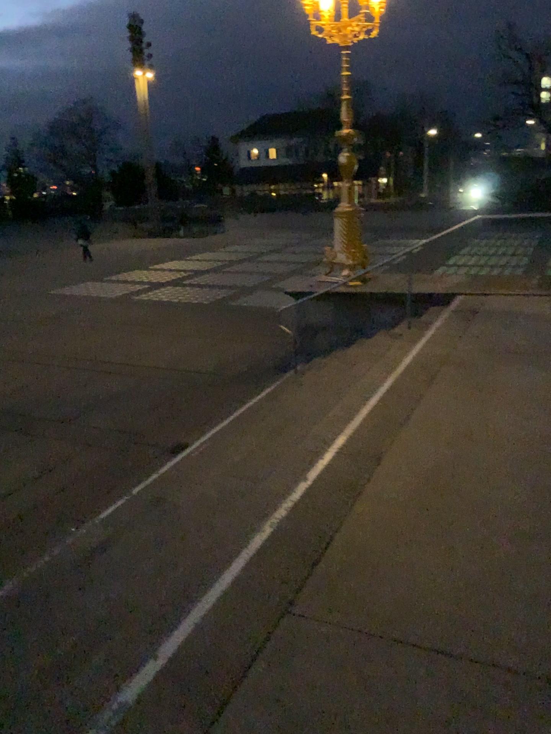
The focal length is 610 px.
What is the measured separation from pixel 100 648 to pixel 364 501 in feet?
4.33

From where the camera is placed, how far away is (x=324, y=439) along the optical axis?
12.6 ft

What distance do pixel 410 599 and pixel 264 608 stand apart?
1.77 ft

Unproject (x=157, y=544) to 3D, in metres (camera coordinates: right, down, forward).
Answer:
(-0.62, 0.99, 3.27)

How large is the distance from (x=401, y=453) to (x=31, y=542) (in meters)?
3.01

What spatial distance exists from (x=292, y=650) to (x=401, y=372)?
300 cm

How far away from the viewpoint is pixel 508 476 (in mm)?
3055

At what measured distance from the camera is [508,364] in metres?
4.66

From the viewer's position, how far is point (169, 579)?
2.73 meters

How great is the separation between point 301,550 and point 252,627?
489mm

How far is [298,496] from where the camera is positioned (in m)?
3.01

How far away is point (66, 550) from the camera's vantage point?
13.3ft

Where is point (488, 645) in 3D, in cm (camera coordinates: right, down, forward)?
(70, 94, 201)

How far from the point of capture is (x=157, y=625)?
2.31m

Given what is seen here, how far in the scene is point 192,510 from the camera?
3.59 m

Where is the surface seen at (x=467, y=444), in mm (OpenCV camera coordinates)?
(1089, 481, 3441)

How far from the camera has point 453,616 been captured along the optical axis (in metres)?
2.14
